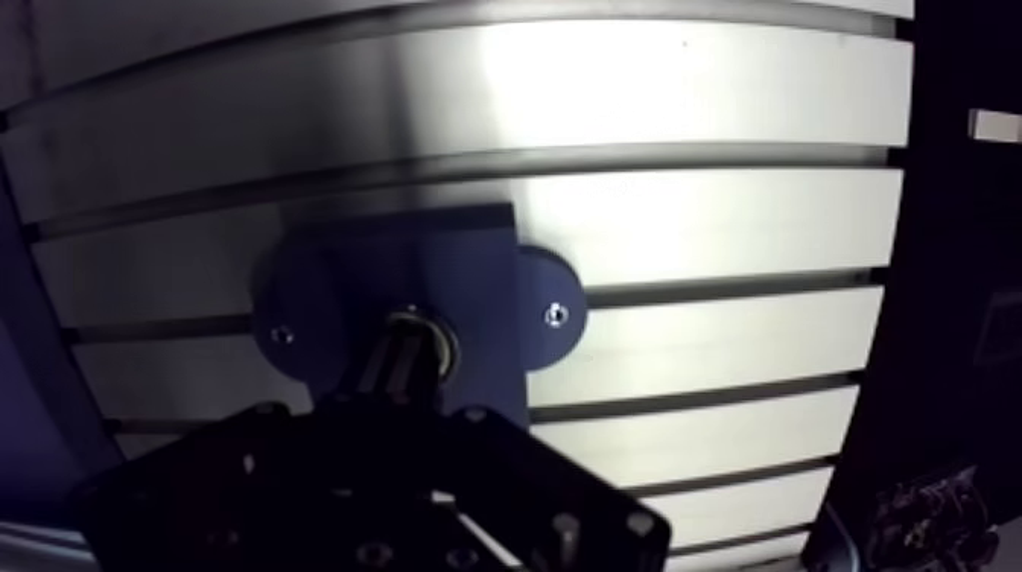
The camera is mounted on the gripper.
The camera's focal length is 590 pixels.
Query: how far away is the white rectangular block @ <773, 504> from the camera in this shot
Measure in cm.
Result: 25.9
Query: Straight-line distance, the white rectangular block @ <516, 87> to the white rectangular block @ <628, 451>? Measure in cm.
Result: 15.3
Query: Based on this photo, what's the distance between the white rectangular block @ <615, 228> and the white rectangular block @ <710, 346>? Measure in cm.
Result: 6.3
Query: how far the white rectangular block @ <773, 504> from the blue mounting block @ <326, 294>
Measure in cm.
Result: 23.3
